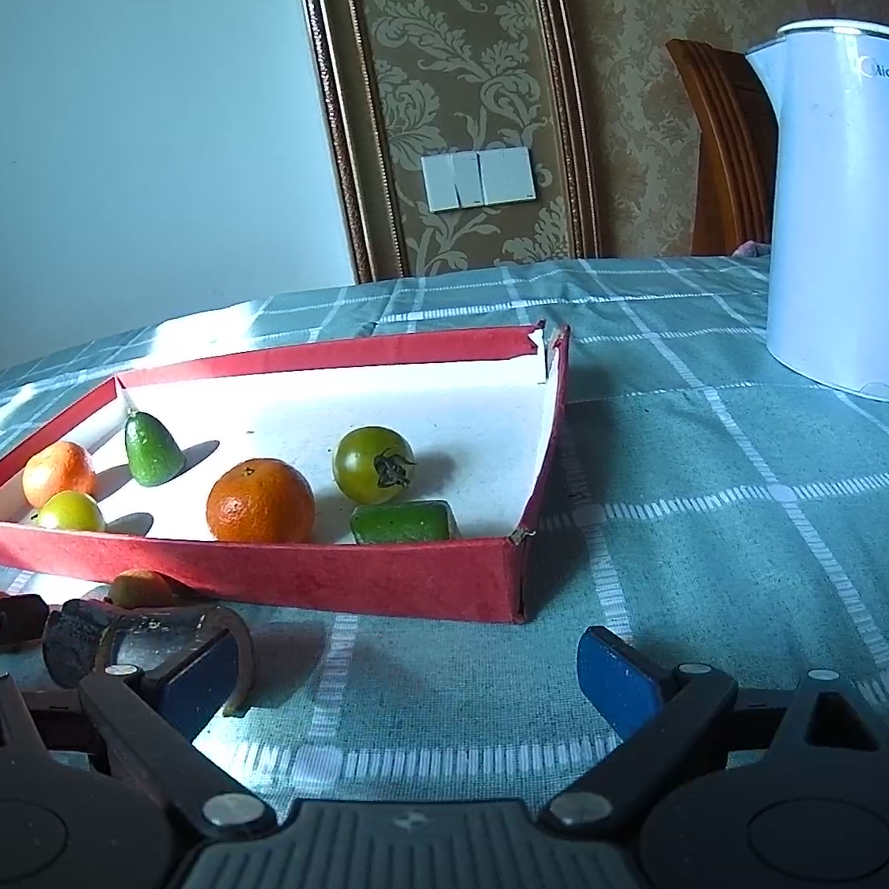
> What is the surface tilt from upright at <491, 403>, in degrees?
About 87°.
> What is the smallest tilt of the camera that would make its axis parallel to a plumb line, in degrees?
About 62°.
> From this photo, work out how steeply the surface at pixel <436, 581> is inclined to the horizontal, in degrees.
About 85°.
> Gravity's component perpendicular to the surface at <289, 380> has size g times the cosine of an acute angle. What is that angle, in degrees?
About 68°.
